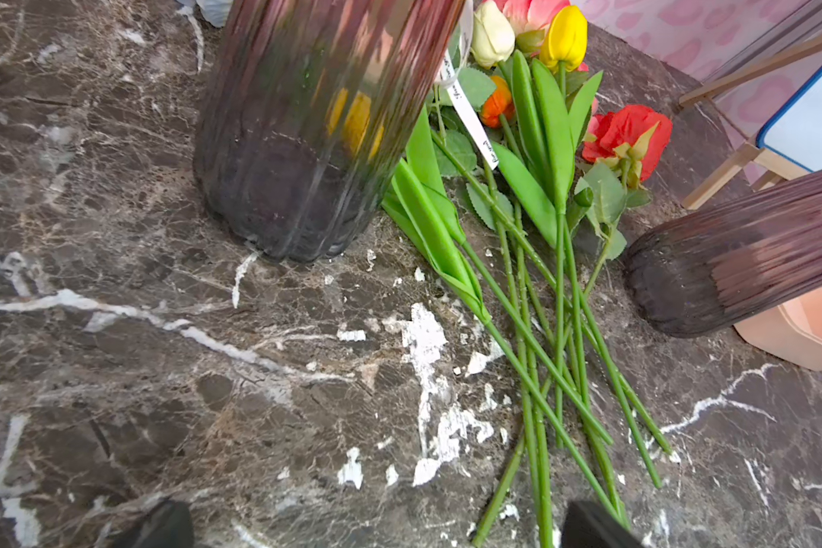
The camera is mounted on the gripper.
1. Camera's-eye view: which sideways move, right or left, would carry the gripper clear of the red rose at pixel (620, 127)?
left
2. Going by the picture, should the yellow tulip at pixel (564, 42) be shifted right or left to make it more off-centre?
right
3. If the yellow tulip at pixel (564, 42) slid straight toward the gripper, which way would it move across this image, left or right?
left
